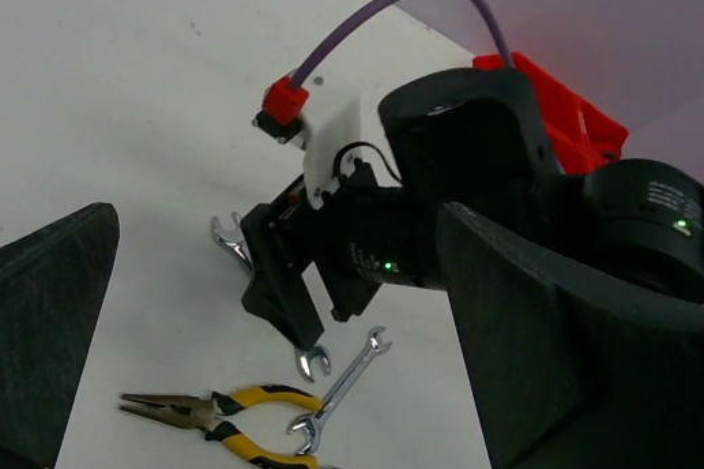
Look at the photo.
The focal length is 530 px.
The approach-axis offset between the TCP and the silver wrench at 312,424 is 1.0 inches.
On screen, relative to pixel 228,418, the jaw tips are higher.
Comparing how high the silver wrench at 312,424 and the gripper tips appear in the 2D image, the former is lower.
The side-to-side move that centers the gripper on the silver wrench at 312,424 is 0.8 inches right.
